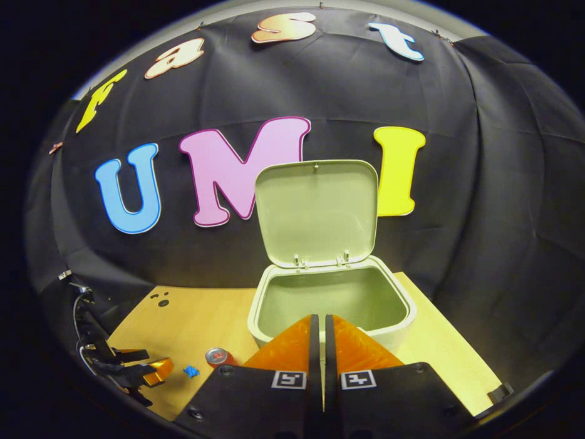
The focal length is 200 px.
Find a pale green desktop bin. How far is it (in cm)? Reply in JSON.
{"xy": [324, 277], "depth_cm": 36.7}
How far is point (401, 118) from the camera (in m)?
0.434
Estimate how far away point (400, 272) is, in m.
0.724
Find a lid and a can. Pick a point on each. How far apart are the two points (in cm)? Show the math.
Lid: at (315, 195), depth: about 30.1 cm
Can: at (218, 357), depth: about 29.0 cm
Offset across the image: about 40.7 cm
Depth offset = 30.1 - 29.0 = 1.1 cm
Total distance = sqrt(offset across the image^2 + depth offset^2) = sqrt(40.7^2 + 1.1^2) = 40.7 cm
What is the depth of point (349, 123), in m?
0.434
